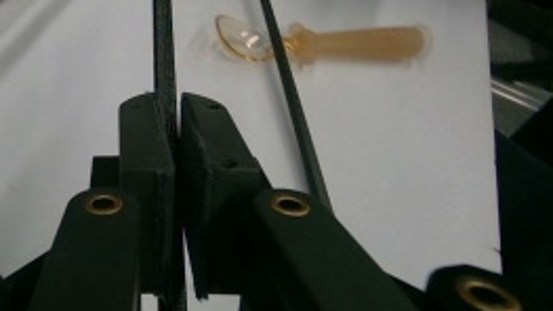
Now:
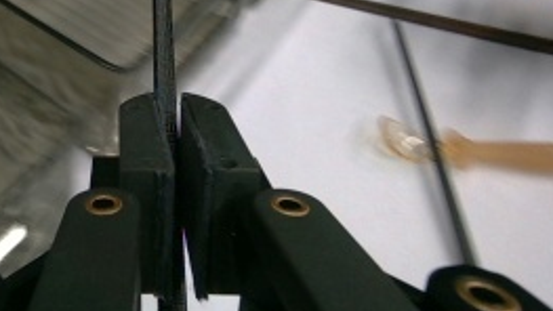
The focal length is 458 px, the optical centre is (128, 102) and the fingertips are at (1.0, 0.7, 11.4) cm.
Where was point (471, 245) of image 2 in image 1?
[313, 142]
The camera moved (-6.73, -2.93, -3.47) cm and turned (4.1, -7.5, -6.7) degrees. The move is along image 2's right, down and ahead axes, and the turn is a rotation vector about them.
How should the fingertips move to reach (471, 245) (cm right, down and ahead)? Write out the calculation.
Same point in image 1: (313, 142)
Lens distortion: small
With the camera's turn undone = (313, 142) rotated by (-4.1, 7.5, 6.7) degrees = (381, 206)
Disparity in x = 381 - 471 = -90 px
Pixels from centre = 381 - 128 = 253 px
Depth = (focal length * move right - pixels from centre * move ahead) / disparity = (458 * (-6.73) - 253 * (-3.47)) / (-90) = (-3082.34 - (-877.91)) / (-90) = -2204.43 / (-90) = 24.5 cm
Right of the camera ~ 18.6 cm
Down from the camera ~ 7.7 cm
From the fingertips = (right, down, depth) - fingertips = (18.6, 7.7, 24.5) - (1.0, 0.7, 11.4) = (17.6, 7.0, 13.1) cm
Between the fingers? no
